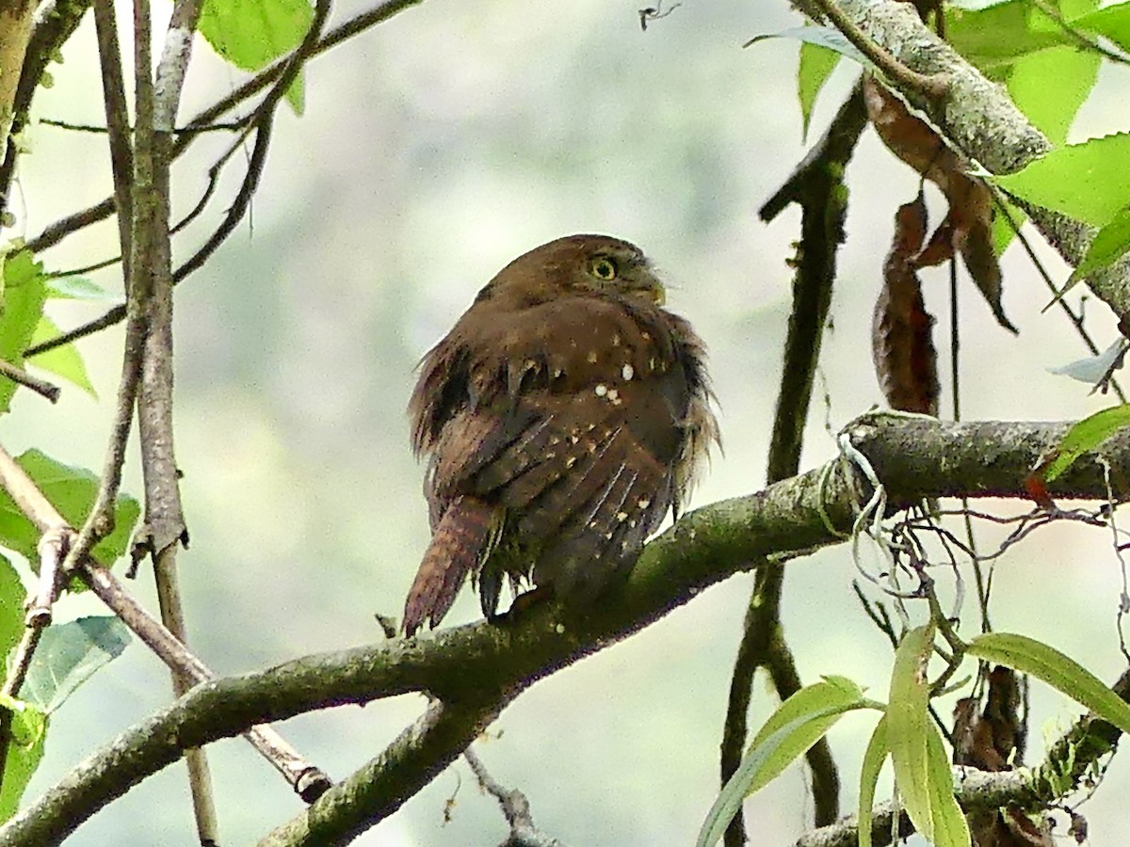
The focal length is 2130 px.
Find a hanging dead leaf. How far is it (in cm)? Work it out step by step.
Position in the image: (951, 185)
Endpoints: (872, 77), (1015, 329)
Apparent size = √((1015 - 872)² + (329 - 77)²) = 290 px
Actual size ≈ 10.5 cm
Distance = focal length × actual size / apparent size = 2130 × 10.5 / 290 = 77.1 cm
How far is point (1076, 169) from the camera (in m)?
0.527
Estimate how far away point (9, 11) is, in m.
0.791
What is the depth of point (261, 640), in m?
1.152
